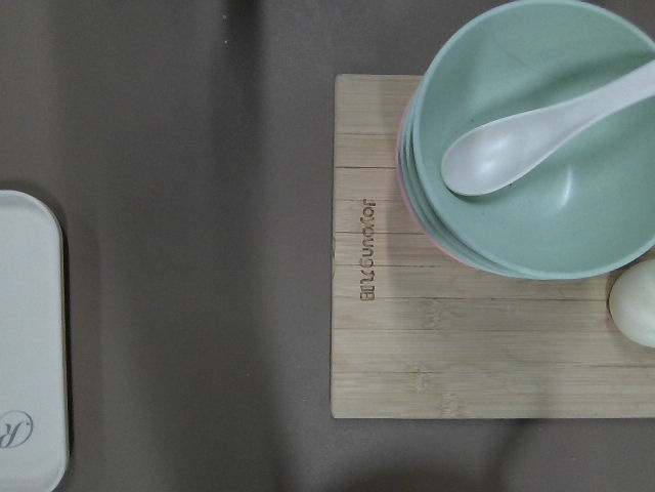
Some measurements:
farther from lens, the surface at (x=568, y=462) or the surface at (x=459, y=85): surface at (x=568, y=462)
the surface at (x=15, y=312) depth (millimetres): 337
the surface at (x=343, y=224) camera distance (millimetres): 324
